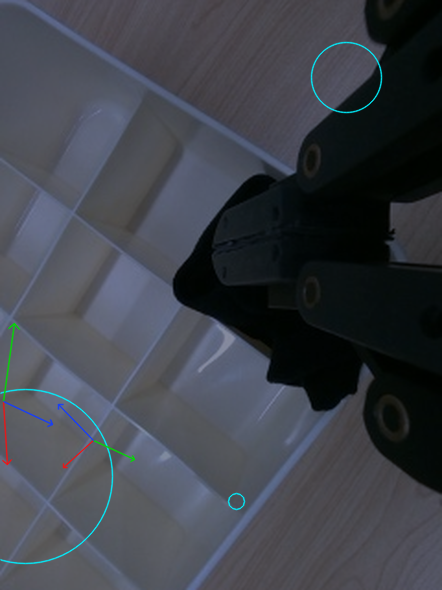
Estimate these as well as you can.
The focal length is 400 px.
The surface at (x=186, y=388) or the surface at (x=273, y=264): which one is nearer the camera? the surface at (x=273, y=264)
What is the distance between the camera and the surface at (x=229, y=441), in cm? 20.4 centimetres
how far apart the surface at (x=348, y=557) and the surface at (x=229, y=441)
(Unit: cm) 8.1 centimetres
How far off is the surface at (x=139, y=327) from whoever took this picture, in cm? 21.9 centimetres
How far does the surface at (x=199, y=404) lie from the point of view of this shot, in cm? 21.2 centimetres
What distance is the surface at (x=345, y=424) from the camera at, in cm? 19.7 centimetres
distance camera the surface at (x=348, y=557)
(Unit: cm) 19.9 centimetres
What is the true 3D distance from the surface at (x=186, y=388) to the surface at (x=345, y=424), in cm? 8.2 centimetres
